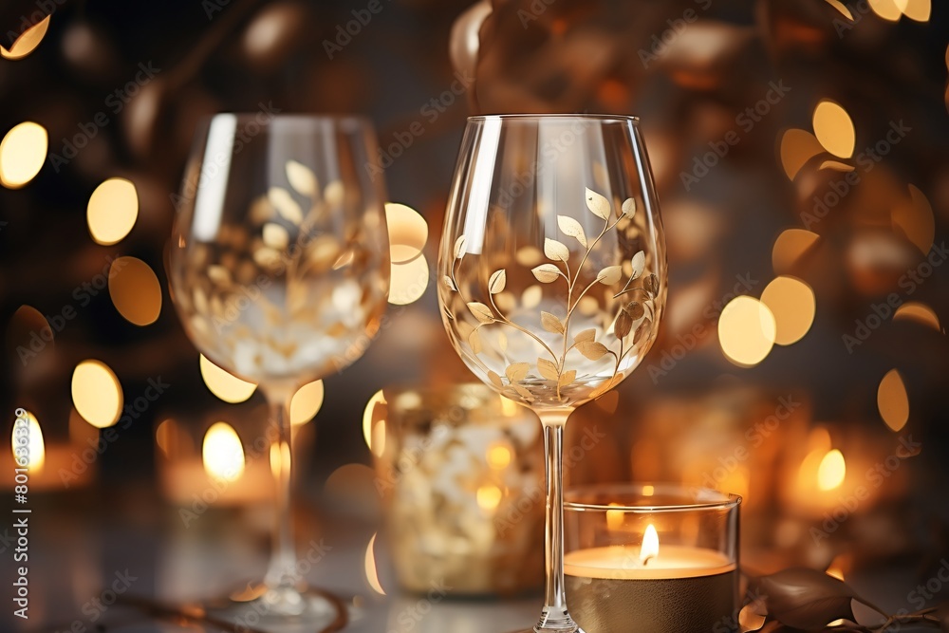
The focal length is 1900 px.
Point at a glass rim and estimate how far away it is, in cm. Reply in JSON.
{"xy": [657, 508], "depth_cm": 75.7}
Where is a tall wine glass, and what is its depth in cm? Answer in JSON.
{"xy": [283, 277], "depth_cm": 82.5}
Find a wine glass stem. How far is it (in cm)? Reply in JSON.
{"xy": [283, 493], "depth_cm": 85.5}
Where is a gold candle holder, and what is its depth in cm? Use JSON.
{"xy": [460, 489], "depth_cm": 82.1}
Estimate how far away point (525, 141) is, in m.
0.726
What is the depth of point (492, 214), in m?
0.727
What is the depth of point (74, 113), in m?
1.007
